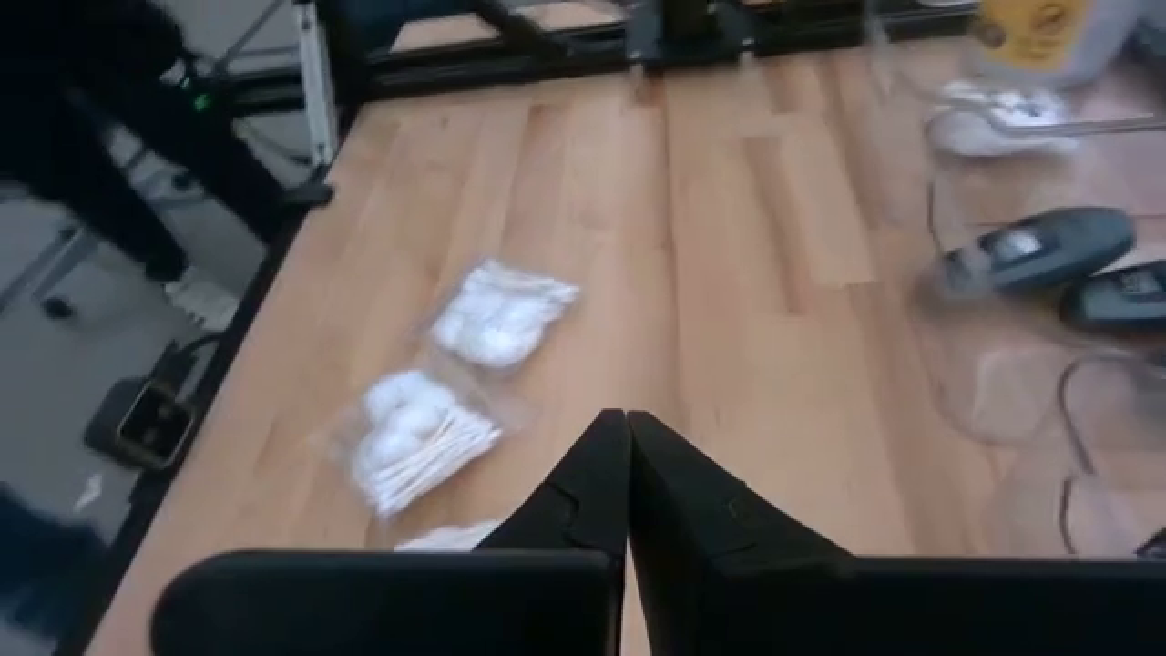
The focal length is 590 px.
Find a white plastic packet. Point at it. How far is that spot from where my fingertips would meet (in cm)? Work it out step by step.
Where the fingertips would meet: pixel (636, 432), depth ≈ 10.9 cm
White plastic packet: pixel (507, 301), depth ≈ 40.6 cm
Ahead = object depth - fingertip depth = 40.6 - 10.9 = 29.7 cm
Right of the fingertips ≈ -6.0 cm
Down from the fingertips ≈ -3.9 cm
Straight-line distance = sqrt(ahead^2 + right^2 + down^2) = sqrt(29.7^2 + (-6.0)^2 + (-3.9)^2) = 30.5 cm
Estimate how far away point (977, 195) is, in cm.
42.8
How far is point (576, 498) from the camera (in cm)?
7.0
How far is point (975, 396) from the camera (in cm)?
33.6
